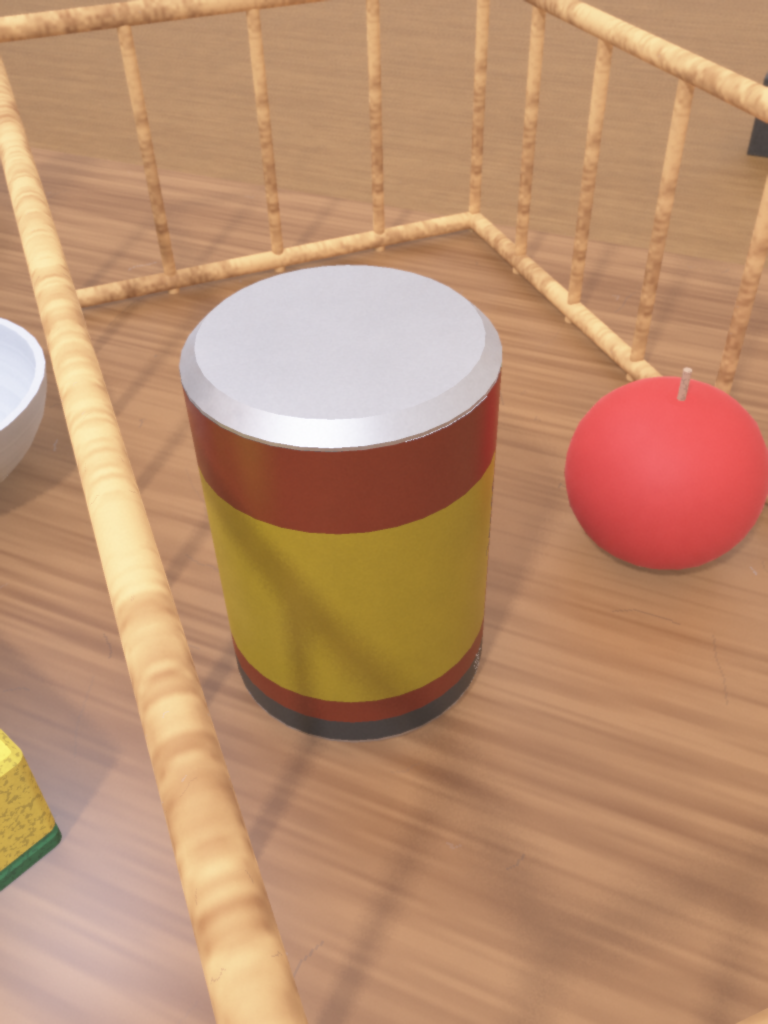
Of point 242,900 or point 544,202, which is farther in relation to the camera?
point 544,202

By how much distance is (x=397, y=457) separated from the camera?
0.640ft

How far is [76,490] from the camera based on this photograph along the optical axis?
1.141ft

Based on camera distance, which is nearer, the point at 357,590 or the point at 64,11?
the point at 357,590

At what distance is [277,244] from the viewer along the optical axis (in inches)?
18.10

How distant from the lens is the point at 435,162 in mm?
2728

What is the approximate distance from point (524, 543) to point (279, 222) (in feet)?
0.729

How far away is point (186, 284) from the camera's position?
454 mm

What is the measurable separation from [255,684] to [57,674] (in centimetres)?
6.6

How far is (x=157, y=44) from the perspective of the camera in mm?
3651

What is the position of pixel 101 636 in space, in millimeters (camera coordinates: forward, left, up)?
(295, 88, -39)

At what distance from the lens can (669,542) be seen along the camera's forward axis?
280 millimetres

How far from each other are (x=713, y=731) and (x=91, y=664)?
0.598 ft

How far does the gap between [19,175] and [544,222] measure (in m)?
2.325

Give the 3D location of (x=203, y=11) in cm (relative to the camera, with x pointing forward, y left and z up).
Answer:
(38.3, 7.3, 20.2)

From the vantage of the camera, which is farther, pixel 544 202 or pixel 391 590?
pixel 544 202

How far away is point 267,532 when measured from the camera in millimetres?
212
